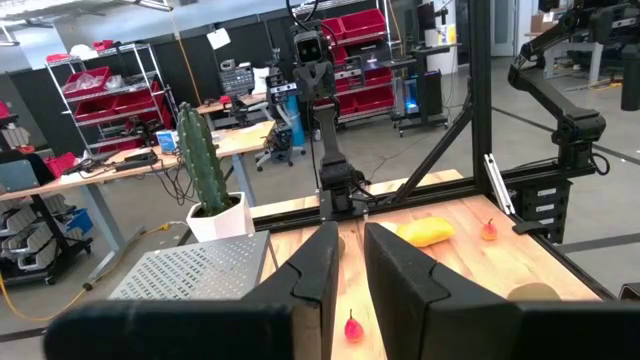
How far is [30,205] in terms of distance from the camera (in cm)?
249.8

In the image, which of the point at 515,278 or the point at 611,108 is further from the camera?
the point at 611,108

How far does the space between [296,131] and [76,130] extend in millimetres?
3319

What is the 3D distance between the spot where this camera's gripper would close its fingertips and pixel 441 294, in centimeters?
5.0

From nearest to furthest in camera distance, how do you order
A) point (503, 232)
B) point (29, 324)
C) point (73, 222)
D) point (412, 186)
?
point (503, 232) → point (412, 186) → point (29, 324) → point (73, 222)

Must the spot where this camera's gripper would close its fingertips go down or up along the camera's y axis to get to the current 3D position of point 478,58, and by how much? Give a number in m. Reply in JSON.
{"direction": "up", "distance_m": 0.283}

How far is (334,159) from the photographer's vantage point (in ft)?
2.670

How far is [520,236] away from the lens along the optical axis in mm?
645

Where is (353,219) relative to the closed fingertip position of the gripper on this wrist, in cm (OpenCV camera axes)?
(6.9, 7.5, 72.5)

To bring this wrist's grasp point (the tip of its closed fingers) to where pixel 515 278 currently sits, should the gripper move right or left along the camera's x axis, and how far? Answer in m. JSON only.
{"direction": "right", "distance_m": 0.319}

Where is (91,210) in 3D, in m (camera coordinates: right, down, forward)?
(-1.827, 0.219, 2.533)

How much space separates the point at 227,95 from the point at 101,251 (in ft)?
8.521

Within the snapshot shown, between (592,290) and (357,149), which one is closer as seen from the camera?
(592,290)

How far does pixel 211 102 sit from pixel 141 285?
4.545 m

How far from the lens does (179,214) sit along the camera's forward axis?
316.3cm

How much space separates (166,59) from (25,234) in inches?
114.79

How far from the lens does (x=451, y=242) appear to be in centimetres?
67.2

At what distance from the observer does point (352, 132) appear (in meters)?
4.468

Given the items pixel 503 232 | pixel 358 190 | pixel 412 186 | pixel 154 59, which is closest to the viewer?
pixel 503 232

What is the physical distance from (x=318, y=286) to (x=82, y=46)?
563.7 centimetres

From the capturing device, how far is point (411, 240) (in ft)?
2.159

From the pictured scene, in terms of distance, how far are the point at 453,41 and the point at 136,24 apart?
162.71 inches

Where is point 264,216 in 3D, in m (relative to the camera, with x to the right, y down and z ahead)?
(-0.165, 0.095, 0.919)

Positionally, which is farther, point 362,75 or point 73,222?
point 362,75

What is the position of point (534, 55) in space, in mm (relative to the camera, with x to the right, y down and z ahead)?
(627, -377, 948)

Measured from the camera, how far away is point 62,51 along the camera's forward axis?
14.409ft

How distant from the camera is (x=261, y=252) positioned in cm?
50.3
